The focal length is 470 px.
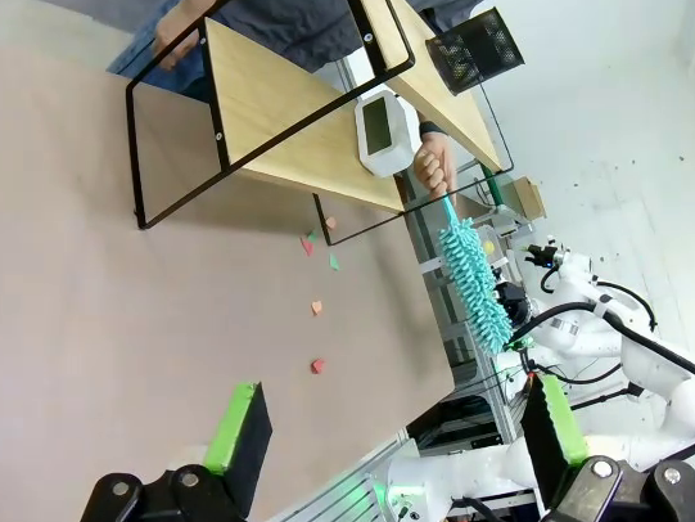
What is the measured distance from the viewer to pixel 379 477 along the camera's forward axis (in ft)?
3.154

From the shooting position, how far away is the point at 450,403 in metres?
2.681

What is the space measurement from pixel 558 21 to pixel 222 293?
2.729 m

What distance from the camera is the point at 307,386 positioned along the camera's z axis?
667 mm

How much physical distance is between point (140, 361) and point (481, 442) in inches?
78.30

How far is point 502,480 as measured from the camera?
0.854 meters

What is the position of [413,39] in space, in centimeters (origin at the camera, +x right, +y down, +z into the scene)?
(7.1, -24.0, 46.3)

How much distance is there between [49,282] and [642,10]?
325.3cm

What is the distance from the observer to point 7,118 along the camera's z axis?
0.385 meters

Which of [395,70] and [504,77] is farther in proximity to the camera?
[504,77]

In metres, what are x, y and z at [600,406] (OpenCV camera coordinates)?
(1.929, 1.115, 3.079)

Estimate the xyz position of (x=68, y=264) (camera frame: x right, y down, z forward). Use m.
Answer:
(-0.282, 0.003, 0.414)

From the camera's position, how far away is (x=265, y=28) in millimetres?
698

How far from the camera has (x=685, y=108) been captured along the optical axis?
8.967 feet

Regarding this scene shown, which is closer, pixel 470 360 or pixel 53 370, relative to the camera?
pixel 53 370

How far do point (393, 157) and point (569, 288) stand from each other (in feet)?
1.958

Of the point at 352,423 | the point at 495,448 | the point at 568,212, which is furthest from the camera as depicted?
the point at 568,212

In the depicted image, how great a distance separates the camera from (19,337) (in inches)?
13.64

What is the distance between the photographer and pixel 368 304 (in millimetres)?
897

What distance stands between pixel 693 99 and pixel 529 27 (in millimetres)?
1550

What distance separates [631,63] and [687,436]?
329.3cm

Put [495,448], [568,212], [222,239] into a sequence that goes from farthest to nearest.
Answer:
1. [568,212]
2. [495,448]
3. [222,239]

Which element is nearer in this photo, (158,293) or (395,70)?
(395,70)
